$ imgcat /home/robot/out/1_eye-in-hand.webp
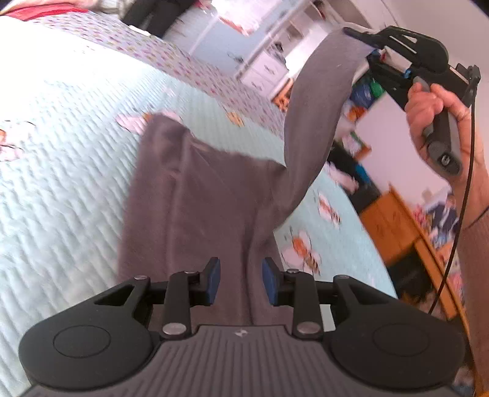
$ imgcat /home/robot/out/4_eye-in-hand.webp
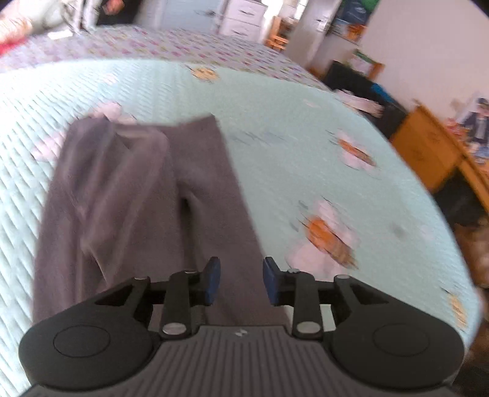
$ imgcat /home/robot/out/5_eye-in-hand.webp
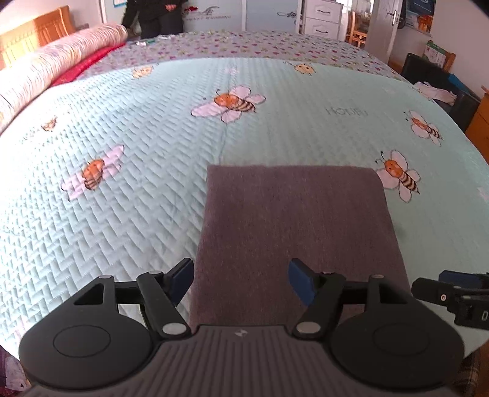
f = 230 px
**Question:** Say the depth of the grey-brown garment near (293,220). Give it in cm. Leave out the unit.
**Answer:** 22.7

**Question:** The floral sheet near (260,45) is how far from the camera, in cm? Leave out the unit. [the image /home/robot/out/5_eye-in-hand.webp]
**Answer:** 84.2

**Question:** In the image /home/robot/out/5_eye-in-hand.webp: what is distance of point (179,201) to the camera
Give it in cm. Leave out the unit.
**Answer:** 30.0

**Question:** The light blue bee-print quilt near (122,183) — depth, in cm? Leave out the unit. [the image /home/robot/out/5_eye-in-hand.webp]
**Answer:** 32.1

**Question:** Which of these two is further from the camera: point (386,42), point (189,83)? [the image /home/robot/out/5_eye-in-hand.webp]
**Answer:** point (386,42)

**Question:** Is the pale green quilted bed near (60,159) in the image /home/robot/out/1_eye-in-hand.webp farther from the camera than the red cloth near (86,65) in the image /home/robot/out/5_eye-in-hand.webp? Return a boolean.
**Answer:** false

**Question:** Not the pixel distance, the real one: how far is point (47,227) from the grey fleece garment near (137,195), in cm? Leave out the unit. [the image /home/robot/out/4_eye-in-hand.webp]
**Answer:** 10.5

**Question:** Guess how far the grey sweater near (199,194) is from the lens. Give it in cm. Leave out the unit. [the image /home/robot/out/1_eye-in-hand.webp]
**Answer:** 31.1

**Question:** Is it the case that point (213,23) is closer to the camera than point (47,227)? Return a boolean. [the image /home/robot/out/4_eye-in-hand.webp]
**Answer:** false

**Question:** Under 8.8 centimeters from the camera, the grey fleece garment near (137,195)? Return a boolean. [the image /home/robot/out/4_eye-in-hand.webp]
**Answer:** false

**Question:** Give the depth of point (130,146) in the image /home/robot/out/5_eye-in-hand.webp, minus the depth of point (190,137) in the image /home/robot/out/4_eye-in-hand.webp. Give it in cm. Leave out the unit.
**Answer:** 8.6

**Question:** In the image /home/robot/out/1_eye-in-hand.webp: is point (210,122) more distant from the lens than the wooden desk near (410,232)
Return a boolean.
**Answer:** false

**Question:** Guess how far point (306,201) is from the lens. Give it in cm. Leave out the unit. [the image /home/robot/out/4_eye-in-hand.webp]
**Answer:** 31.7

